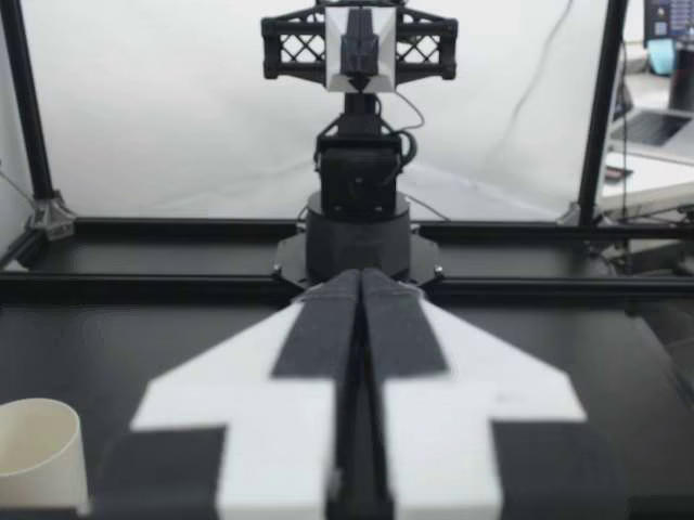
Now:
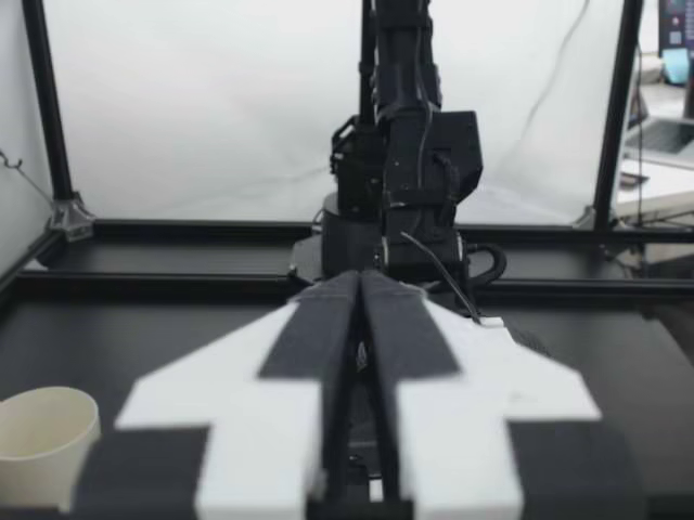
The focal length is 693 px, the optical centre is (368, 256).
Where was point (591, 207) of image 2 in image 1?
[575, 203]
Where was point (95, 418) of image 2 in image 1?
[77, 432]
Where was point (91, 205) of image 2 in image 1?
[72, 203]
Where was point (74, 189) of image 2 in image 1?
[54, 187]
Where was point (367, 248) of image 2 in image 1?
[348, 248]
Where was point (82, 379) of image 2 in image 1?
[65, 385]
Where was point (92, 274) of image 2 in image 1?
[75, 275]
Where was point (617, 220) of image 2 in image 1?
[601, 216]
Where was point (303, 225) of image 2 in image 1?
[287, 223]
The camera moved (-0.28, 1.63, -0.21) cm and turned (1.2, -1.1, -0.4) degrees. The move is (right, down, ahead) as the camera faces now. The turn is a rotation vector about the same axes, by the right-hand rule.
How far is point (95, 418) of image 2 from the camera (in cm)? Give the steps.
Same point in image 1: (77, 432)
Lens distortion: small
With the camera's turn undone = (77, 432) rotated by (-1.2, 1.1, 0.4) degrees = (90, 444)
Disparity in y = 444 − 418 = 26 px
Pixels from centre = 444 − 256 = 188 px
Depth = (focal length × move down − pixels from centre × move ahead) / disparity = (693 × 1.63 − 188 × (-0.21)) / 26 = (1129.59 − (-39.48)) / 26 = 1169.07 / 26 = 45.0 cm
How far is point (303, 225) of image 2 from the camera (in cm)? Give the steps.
Same point in image 1: (287, 223)
Lens distortion: small
With the camera's turn undone = (287, 223) rotated by (-1.2, 1.1, 0.4) degrees = (301, 237)
Disparity in y = 237 − 225 = 12 px
Pixels from centre = 237 − 256 = -19 px
Depth = (focal length × move down − pixels from centre × move ahead) / disparity = (693 × 1.63 − (-19) × (-0.21)) / 12 = (1129.59 − 3.99) / 12 = 1125.6 / 12 = 93.8 cm
